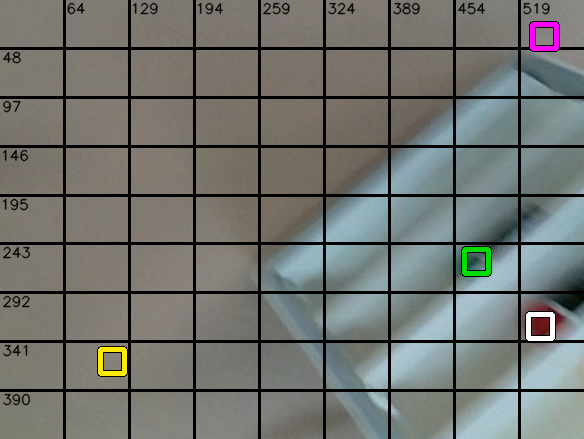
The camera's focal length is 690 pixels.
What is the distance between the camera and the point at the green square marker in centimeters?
51.5 centimetres
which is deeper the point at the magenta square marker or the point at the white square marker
The point at the magenta square marker
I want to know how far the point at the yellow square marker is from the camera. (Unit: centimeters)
54.1 centimetres
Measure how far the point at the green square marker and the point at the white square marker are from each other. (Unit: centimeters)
7.2 centimetres
